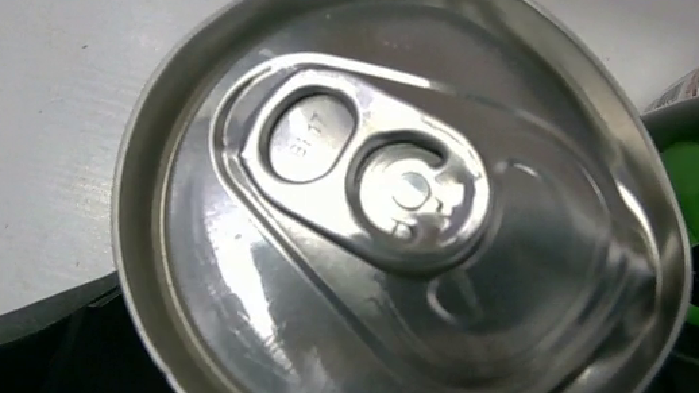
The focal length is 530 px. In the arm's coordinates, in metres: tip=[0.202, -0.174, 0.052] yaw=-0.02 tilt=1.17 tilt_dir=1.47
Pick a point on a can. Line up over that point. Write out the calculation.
Can: pixel (401, 249)
Where the gripper would land: (358, 251)
Error right in the image ≈ -0.004 m
Error up in the image ≈ -0.012 m
Image right, in the arm's axes = (cos(yaw), sin(yaw)) = (cos(-0.02), sin(-0.02)) = (1.000, -0.020)
Image up, in the arm's axes = (-sin(yaw), cos(yaw)) = (0.020, 1.000)
Move = error right × image right + error up × image up = -0.004 × (1.000, -0.020) + (-0.012) × (0.020, 1.000) = (-0.004, -0.012) m
Goal = tip + move = (0.202, -0.174) + (-0.004, -0.012) = (0.198, -0.186) m
Distance to move = √((-0.004)² + (-0.012)²) = 0.013 m
Lined up already (within 0.02 m)? 0.013 < 0.02, so yes
